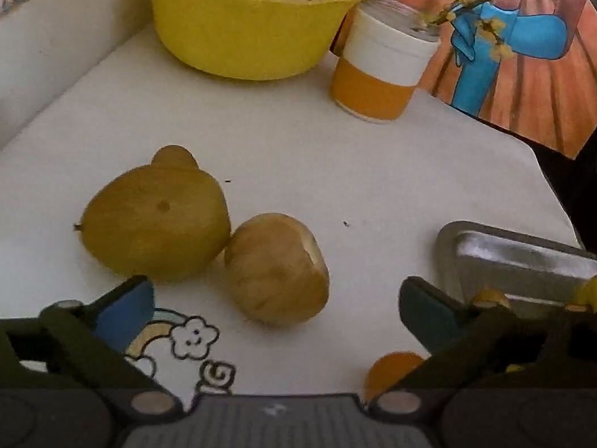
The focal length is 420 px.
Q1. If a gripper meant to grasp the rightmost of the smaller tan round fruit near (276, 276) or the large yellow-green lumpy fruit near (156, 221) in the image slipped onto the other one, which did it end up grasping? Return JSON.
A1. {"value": "the large yellow-green lumpy fruit"}

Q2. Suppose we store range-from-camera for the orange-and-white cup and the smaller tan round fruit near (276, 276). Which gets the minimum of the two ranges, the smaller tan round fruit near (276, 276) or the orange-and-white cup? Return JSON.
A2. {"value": "the smaller tan round fruit"}

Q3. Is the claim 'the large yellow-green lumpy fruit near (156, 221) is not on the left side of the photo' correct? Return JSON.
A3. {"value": "no"}

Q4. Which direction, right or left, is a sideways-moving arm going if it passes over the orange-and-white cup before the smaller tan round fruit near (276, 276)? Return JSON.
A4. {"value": "left"}

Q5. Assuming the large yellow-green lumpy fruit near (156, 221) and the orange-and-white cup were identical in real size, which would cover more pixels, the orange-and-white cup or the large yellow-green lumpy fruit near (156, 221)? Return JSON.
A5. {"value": "the large yellow-green lumpy fruit"}

